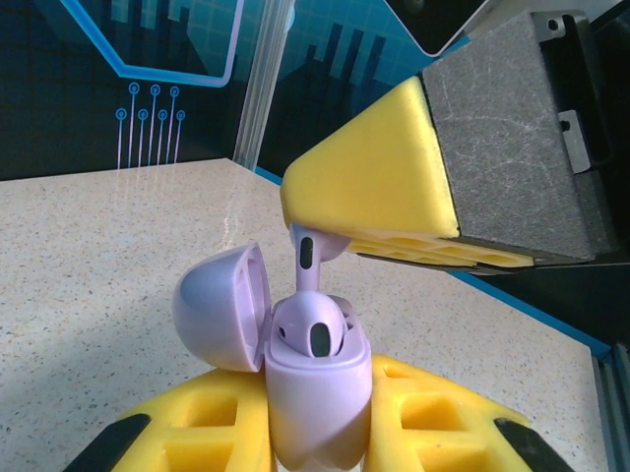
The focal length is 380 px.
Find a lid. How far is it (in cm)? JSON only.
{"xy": [221, 300], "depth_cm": 6.7}
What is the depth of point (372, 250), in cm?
11.7
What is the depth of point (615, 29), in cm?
9.6
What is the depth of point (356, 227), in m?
0.09
